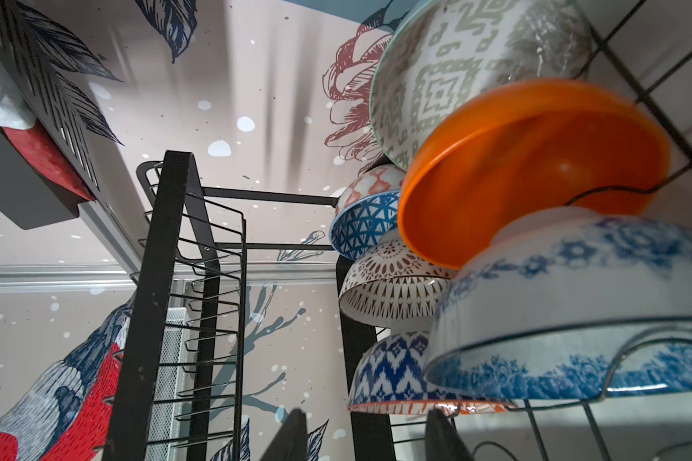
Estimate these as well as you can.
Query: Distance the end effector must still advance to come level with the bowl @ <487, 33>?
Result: 16.2 cm.
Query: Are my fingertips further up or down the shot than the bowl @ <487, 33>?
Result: Down.
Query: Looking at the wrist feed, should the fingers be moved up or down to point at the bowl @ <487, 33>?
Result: Up.
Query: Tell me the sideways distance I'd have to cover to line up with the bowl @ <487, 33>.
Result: Right: 7.3 cm.
